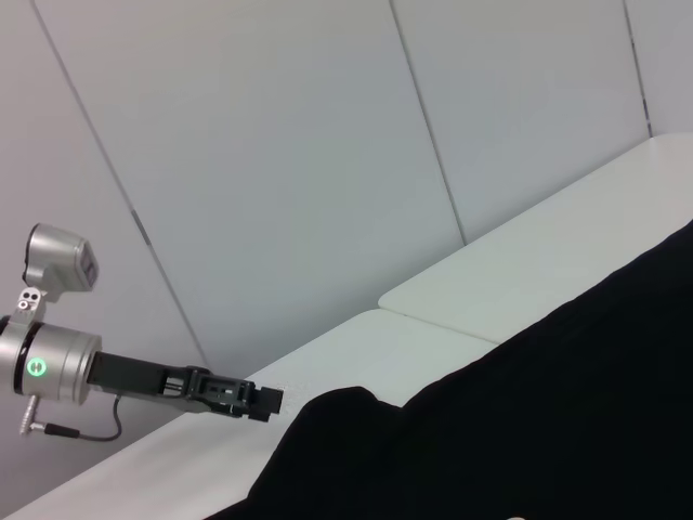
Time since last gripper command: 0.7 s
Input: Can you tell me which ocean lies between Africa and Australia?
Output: The Indian Ocean lies between Africa and Australia.
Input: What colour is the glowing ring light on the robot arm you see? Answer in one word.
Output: Green
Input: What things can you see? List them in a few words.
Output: Robot arm end, white tabletops, panelled wall, black shape.
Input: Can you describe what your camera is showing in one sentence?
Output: A silver and black robot arm end reaches in over white tabletops beside a pale panelled wall, with a large black shape filling the lower right.
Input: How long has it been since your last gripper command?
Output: It has been 0.7 s since my last gripper command.
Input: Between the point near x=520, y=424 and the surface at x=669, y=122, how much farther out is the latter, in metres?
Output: 0.535 m
